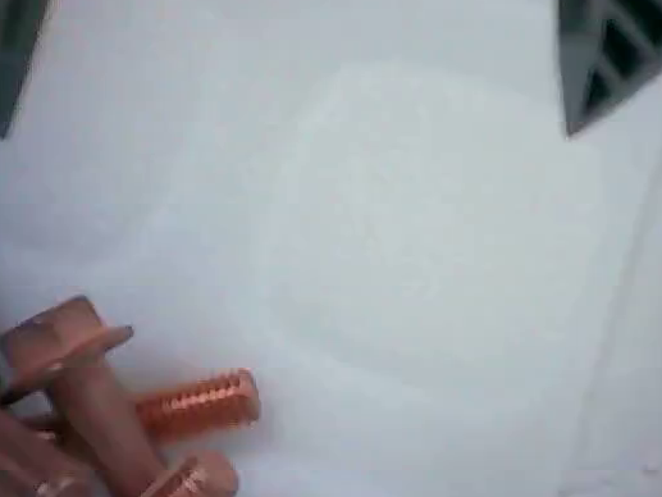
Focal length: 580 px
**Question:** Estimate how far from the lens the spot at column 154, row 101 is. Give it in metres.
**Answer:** 0.216

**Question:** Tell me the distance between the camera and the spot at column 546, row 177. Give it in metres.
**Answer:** 0.208

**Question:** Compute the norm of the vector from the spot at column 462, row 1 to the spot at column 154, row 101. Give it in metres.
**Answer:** 0.118

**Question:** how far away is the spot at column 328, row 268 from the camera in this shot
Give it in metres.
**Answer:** 0.217

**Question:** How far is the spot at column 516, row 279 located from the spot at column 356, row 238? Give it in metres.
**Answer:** 0.061

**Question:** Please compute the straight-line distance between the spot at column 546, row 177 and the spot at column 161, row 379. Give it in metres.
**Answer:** 0.161

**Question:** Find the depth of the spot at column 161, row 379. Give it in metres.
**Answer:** 0.221

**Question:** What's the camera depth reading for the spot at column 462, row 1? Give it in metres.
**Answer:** 0.207

